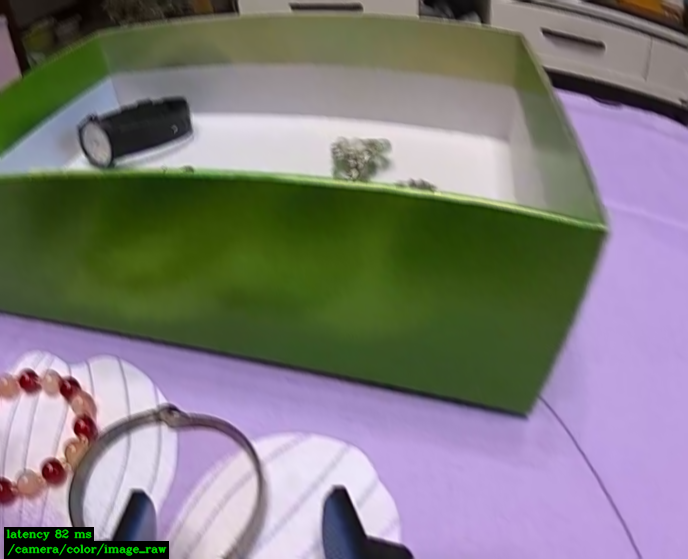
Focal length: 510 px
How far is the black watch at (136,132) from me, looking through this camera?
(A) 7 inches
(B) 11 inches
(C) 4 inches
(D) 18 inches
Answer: B
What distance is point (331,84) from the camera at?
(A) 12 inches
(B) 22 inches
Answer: A
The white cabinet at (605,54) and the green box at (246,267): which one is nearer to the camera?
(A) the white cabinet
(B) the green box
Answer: B
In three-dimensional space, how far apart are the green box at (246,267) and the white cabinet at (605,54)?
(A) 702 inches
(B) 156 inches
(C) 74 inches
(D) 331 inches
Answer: C
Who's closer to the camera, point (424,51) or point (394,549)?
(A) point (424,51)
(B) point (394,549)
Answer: B
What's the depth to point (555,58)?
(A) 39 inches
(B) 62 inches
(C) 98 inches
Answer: B
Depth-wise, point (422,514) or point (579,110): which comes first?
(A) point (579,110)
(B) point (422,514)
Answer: B
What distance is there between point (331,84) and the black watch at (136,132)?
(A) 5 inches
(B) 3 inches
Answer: A
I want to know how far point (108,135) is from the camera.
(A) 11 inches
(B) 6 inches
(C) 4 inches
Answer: A
